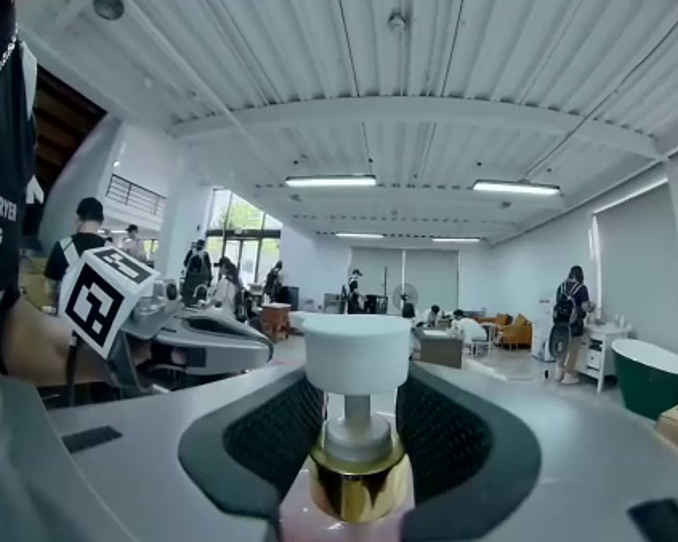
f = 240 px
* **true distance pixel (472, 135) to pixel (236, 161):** 3.1 m
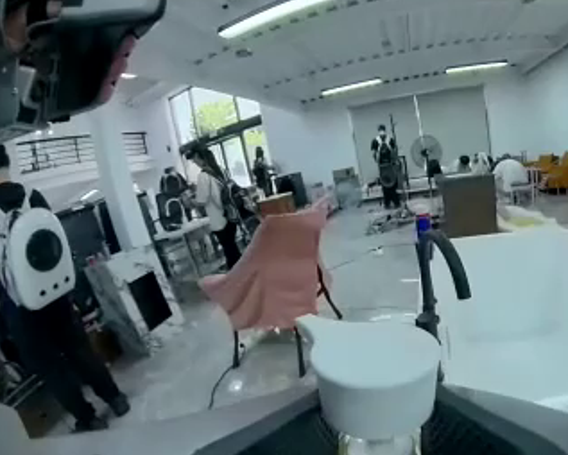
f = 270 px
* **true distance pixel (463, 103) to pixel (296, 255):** 5.6 m
